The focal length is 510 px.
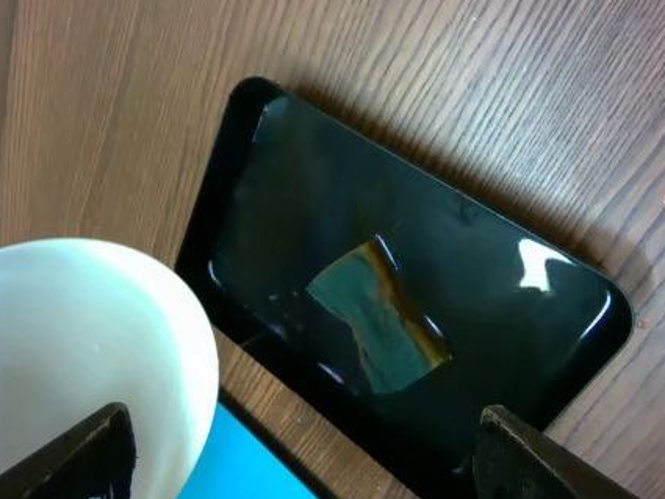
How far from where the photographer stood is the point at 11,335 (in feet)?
0.73

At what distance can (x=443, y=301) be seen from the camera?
0.33 meters

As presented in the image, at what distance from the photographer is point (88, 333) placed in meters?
0.23

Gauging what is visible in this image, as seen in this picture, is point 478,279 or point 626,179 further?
point 478,279

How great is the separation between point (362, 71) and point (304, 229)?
0.381ft

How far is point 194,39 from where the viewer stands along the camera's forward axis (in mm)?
387

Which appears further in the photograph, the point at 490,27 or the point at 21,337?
the point at 490,27

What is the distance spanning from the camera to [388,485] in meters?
0.40

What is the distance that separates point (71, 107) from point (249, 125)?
22.9 centimetres

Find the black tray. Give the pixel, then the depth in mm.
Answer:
[512, 327], 313 mm

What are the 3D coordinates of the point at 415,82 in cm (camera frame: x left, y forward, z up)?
(-5.0, 31.3, 10.2)

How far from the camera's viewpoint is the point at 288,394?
1.390 feet

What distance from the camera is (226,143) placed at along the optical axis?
1.162 feet

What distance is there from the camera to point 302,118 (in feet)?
1.15

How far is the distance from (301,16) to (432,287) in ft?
0.66

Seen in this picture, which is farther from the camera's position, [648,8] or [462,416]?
[462,416]

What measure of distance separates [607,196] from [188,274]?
0.971 ft

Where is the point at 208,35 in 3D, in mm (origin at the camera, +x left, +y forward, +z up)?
(94, 380, 163)
